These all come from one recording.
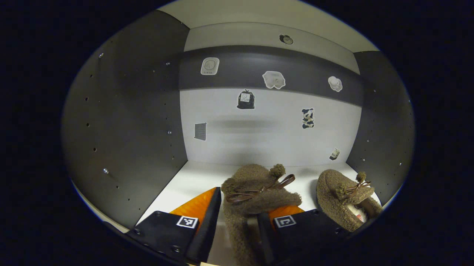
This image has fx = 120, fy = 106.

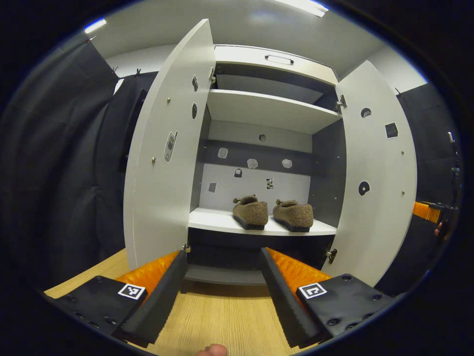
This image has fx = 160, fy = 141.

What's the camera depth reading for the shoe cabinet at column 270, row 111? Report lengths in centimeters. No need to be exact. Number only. 55
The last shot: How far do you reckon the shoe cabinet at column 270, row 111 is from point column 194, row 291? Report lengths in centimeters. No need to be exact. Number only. 88
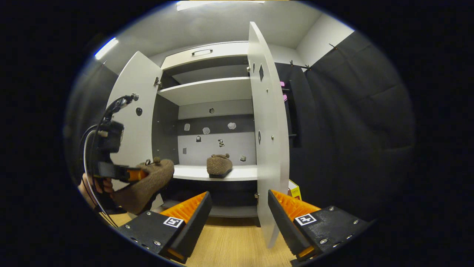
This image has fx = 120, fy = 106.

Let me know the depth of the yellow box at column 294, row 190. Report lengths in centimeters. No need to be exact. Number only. 41
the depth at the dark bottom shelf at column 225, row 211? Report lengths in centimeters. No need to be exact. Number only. 44
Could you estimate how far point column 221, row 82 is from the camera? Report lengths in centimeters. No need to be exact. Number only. 49
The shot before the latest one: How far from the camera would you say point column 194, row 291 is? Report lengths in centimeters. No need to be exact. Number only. 48
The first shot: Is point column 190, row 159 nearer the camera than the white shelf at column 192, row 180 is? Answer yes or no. no
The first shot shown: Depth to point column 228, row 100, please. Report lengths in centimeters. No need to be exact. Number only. 24
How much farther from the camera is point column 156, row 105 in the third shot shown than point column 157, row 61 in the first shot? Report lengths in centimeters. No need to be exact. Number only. 33
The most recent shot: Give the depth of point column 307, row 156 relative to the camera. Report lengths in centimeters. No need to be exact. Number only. 76
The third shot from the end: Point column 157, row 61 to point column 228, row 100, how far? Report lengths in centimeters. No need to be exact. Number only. 17
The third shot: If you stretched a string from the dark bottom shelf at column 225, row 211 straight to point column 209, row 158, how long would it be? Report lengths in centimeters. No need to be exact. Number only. 30
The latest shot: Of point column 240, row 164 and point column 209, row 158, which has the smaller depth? point column 209, row 158
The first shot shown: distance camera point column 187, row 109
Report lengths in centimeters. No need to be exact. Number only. 25
